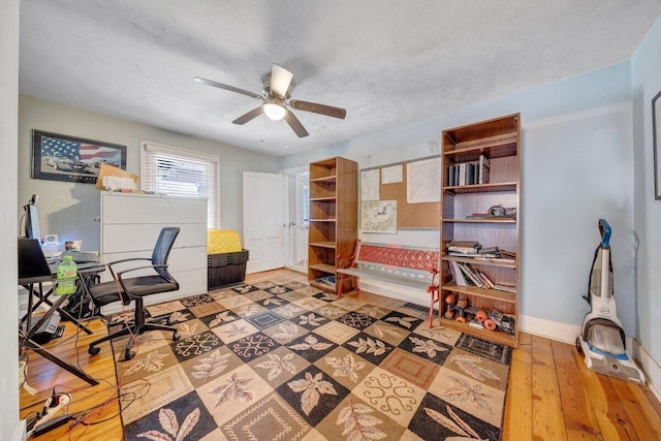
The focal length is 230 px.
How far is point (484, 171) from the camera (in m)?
2.195
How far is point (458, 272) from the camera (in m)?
2.412
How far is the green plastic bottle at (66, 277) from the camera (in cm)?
142.7
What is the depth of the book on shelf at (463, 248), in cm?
229.3
